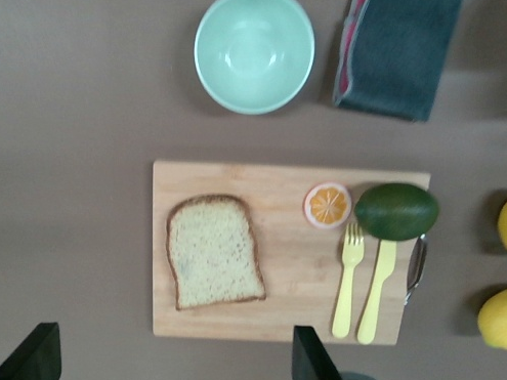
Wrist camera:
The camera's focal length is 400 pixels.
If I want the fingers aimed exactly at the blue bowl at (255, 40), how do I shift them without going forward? 0.067 meters right / 0.192 meters up.
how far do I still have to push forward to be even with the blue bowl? 0.291 meters.
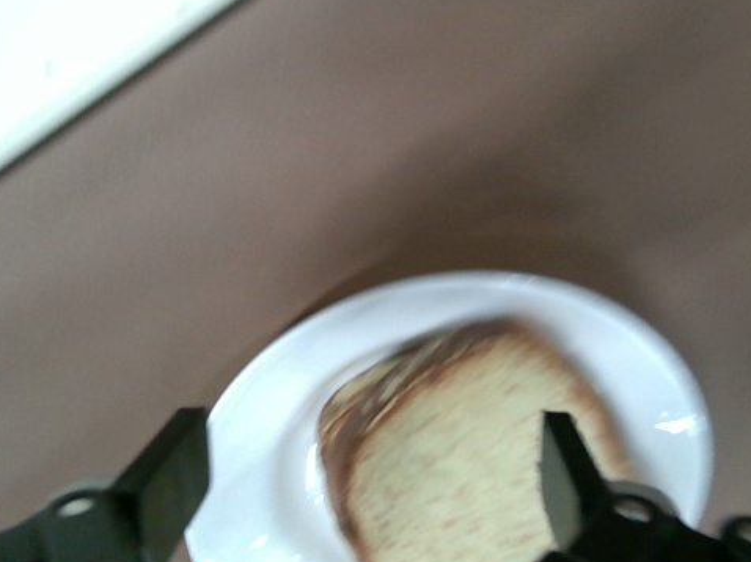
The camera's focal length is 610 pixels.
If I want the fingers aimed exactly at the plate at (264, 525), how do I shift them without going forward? 0.058 meters left / 0.093 meters down.
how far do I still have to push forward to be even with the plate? 0.096 meters.
